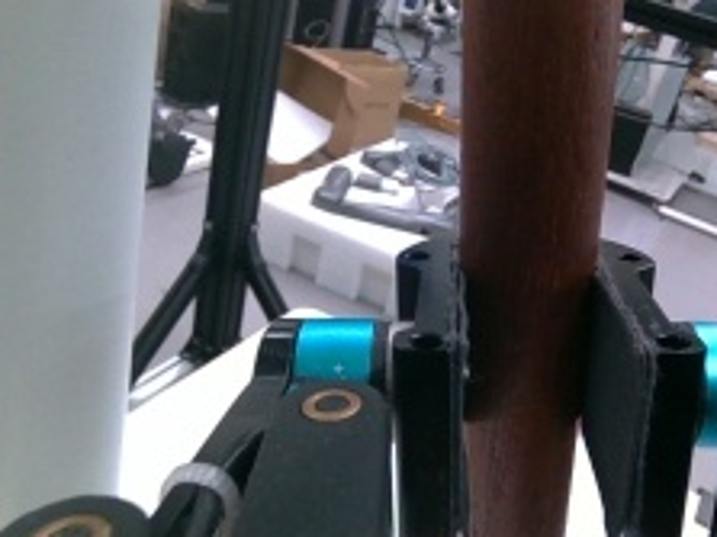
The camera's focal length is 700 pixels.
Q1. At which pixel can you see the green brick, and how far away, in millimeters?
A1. I can't find the green brick in this picture.

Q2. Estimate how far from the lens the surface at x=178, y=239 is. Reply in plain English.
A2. Depth: 2125 millimeters.

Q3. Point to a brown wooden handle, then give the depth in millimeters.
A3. x=535, y=200, 86 millimeters

